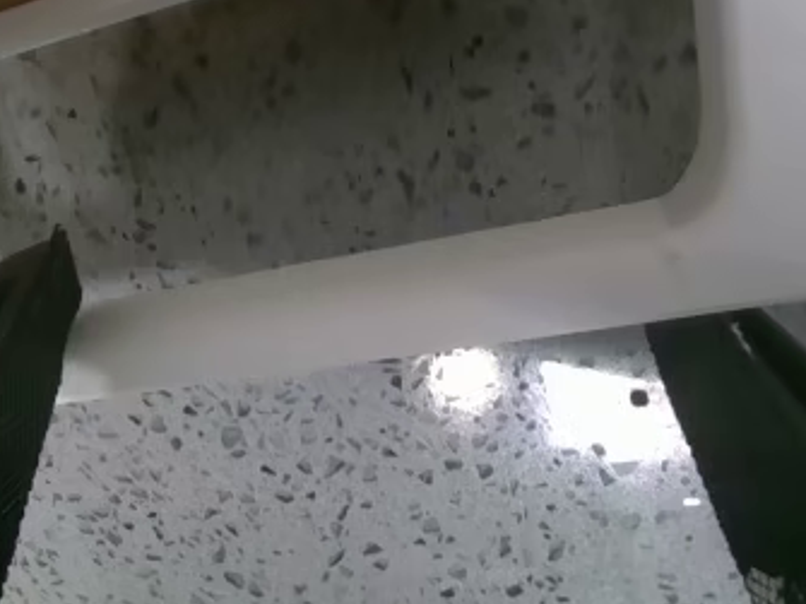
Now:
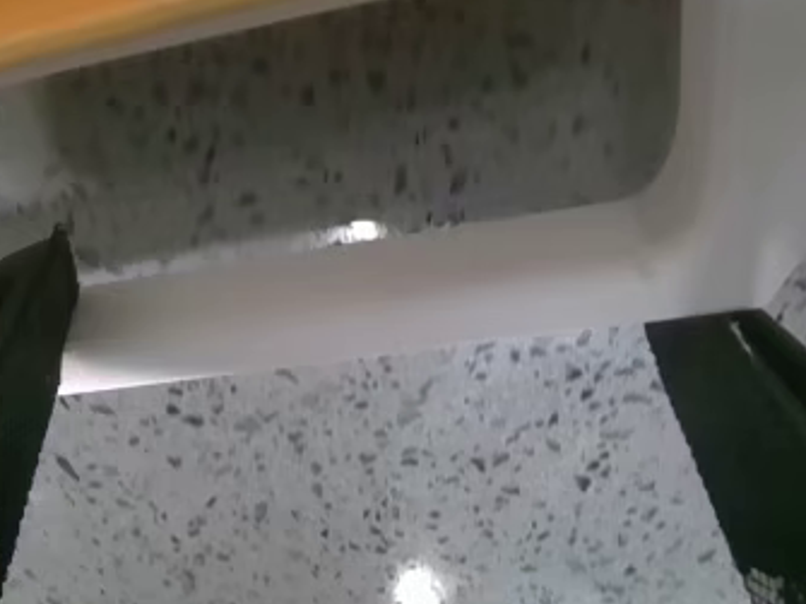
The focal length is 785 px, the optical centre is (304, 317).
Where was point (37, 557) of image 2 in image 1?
out of view
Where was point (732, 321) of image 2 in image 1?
on the gripper
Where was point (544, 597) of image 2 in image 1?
out of view
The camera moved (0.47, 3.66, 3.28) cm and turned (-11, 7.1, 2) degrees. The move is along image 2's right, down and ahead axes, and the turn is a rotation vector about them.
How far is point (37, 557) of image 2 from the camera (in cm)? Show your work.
In image 1: out of view, so can't triangulate
Depth by eye ≈ 19.3 cm
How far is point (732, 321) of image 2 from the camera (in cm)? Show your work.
In image 1: it moves with the camera, so can't triangulate
Depth by eye ≈ 10.1 cm
